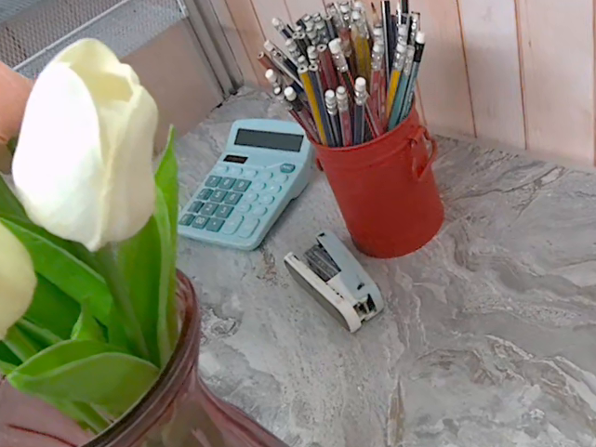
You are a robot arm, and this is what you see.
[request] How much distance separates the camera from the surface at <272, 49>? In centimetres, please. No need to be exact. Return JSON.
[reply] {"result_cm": 53}
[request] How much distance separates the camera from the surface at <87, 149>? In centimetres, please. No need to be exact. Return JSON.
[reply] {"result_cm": 17}
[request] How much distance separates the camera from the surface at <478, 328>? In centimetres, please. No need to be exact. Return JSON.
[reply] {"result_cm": 47}
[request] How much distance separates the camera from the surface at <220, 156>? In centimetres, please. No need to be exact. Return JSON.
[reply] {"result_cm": 82}
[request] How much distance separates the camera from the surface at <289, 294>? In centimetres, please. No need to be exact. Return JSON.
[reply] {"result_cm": 58}
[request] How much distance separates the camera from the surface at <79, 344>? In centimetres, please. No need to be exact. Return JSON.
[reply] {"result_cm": 22}
